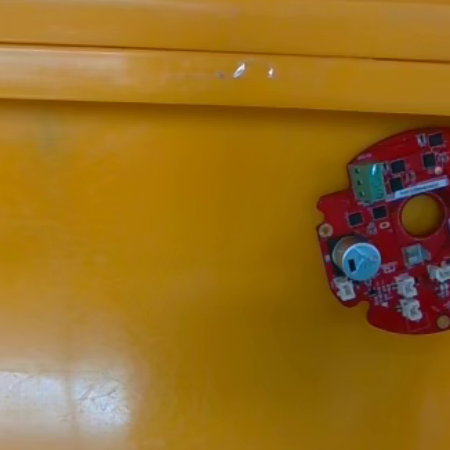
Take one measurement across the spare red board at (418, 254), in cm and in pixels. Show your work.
Actual span ≈ 9.0 cm
Opposite edges: (418, 130), (418, 333)
Apparent span = 333 − 130 = 203 px
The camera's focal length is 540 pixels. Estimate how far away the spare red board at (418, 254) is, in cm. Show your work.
Distance = focal length × actual span ÷ apparent span = 540 × 9.0 ÷ 203 = 23.9 cm
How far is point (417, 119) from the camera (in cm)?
22.7
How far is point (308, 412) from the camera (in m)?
0.274
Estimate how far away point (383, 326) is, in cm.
24.2
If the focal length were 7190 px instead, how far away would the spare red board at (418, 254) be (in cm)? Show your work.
Distance = focal length × actual span ÷ apparent span = 7190 × 9.0 ÷ 203 = 318.8 cm
